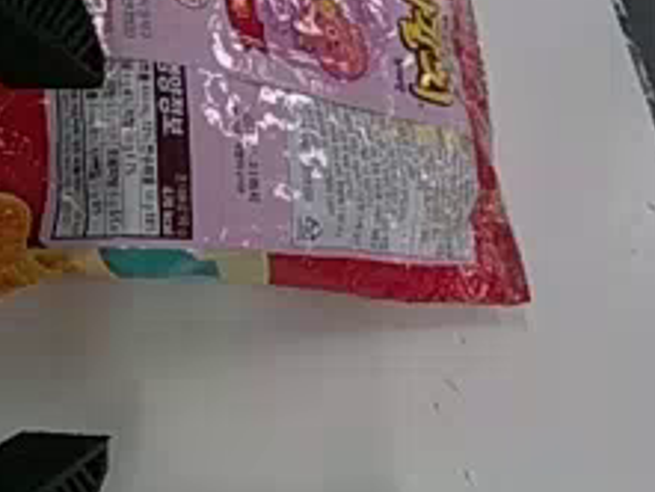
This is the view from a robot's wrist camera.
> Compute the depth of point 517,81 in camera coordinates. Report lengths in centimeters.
37.5
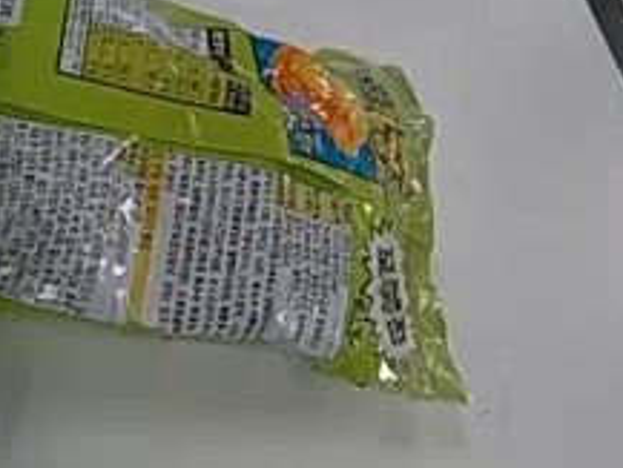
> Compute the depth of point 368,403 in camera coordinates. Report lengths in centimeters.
25.3
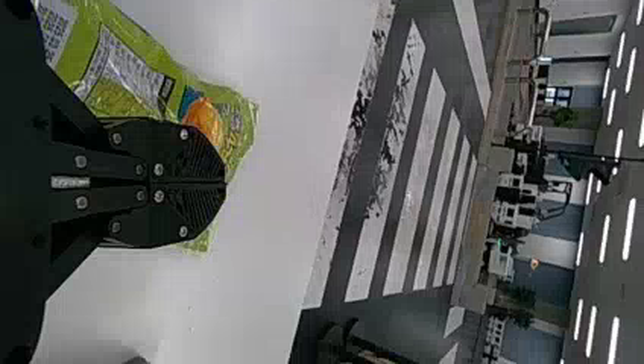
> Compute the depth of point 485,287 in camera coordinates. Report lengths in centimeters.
729.9
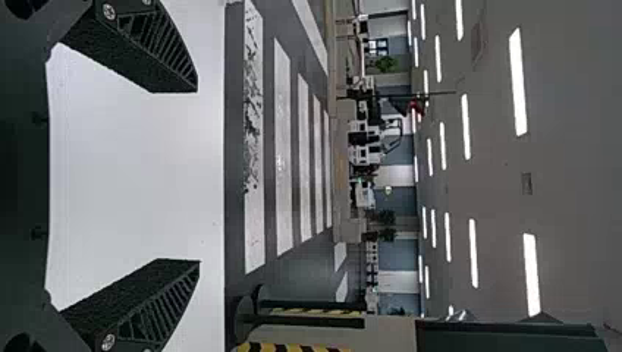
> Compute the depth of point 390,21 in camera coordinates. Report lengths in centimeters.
1451.6
